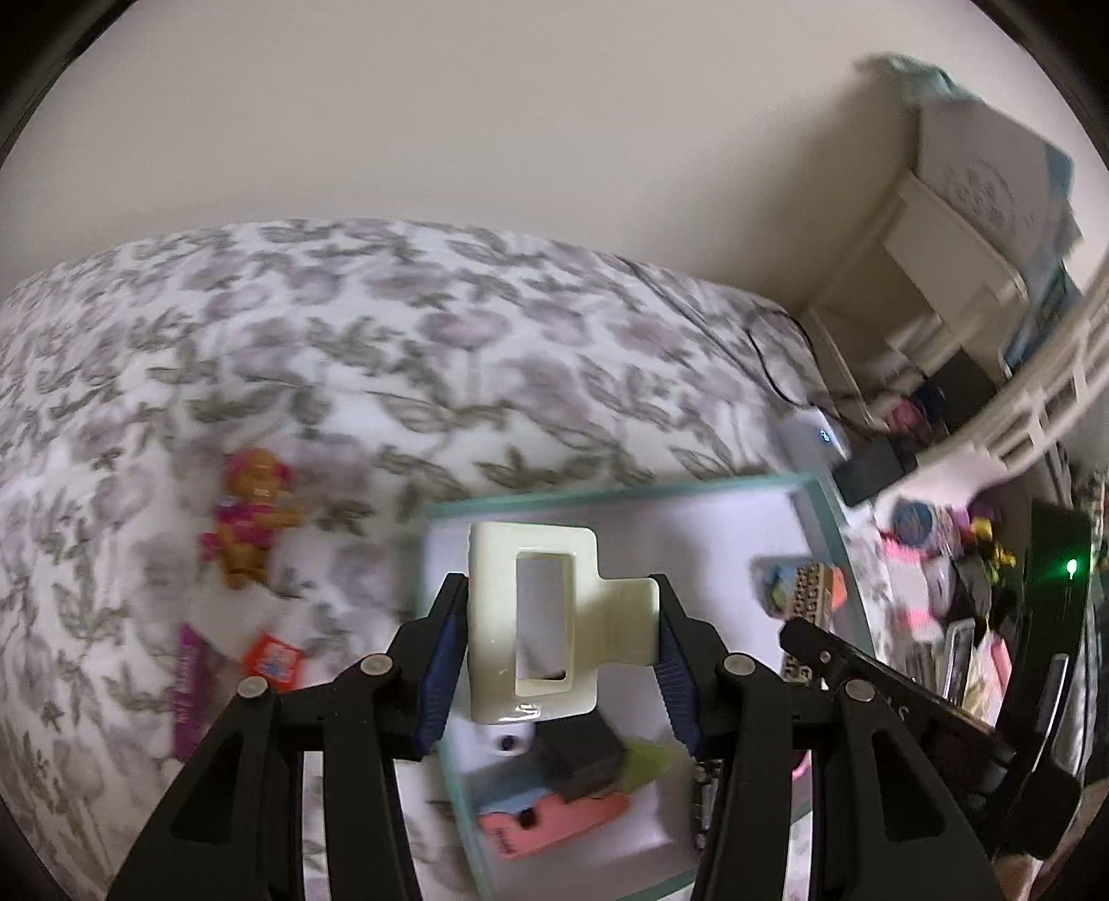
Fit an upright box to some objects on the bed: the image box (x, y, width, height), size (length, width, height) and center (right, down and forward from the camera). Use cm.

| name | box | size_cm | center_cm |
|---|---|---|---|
| small toy figure | [201, 448, 103, 141] | [7.1, 5.4, 4.5] | [-15.2, 3.7, 18.0] |

